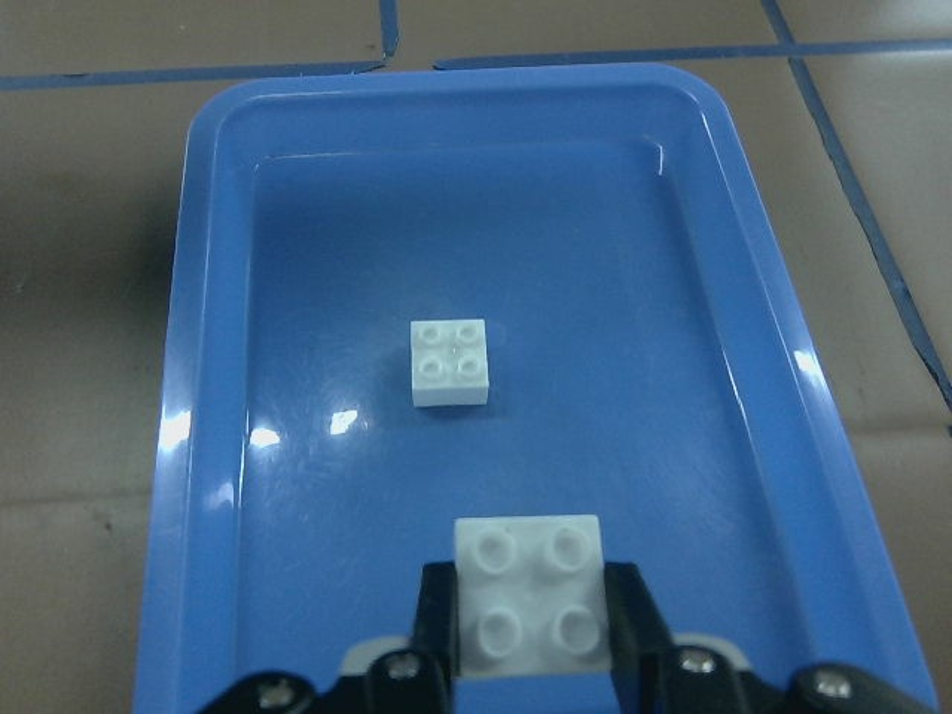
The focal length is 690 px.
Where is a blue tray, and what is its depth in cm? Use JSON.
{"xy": [573, 207], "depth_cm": 35.5}
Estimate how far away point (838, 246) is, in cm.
35.4
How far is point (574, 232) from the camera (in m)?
0.348
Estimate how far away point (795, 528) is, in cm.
27.6
